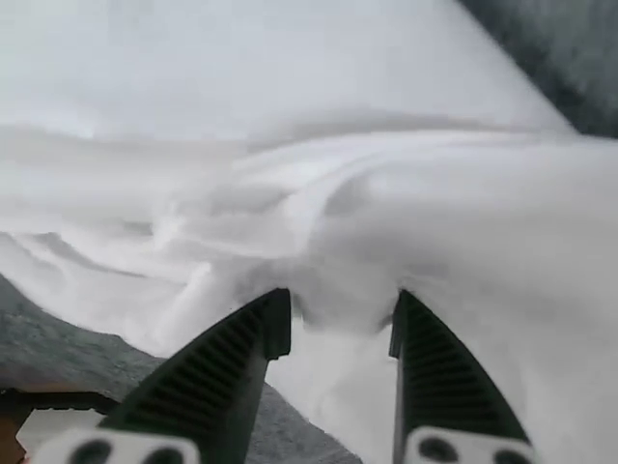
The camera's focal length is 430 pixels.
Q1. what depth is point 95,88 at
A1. 10.2 centimeters.

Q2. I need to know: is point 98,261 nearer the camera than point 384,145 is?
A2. Nope.

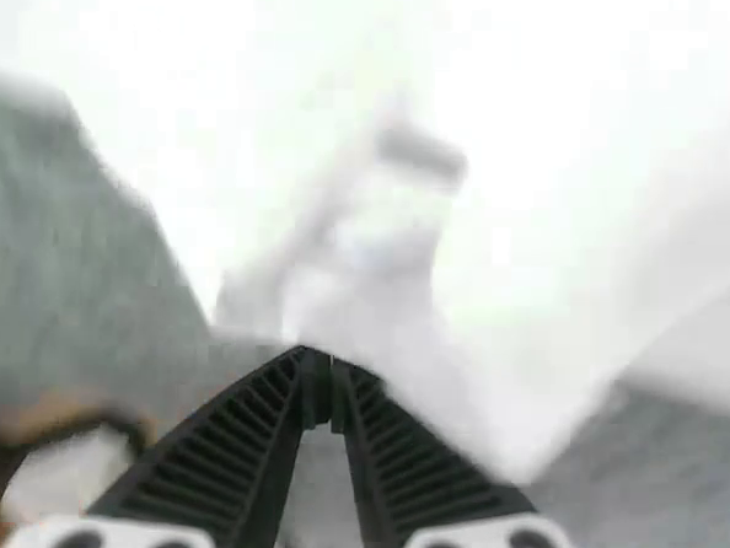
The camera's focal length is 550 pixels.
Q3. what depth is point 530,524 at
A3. 7.7 centimeters.

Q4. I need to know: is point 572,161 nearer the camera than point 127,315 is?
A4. Yep.

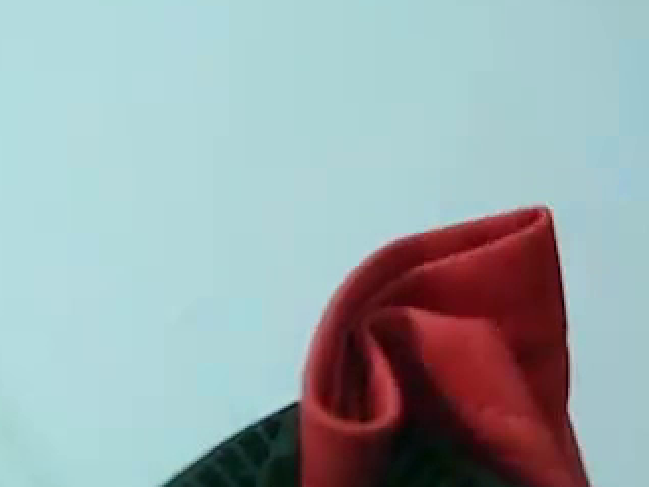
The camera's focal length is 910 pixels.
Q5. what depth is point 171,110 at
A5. 56.1 centimeters.

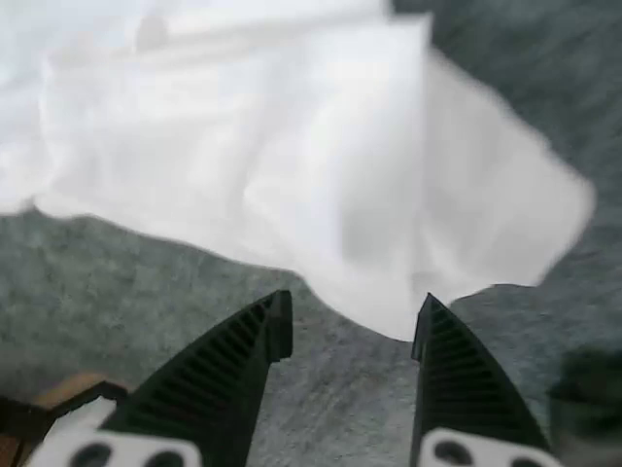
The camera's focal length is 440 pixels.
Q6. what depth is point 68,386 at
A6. 25.9 centimeters.

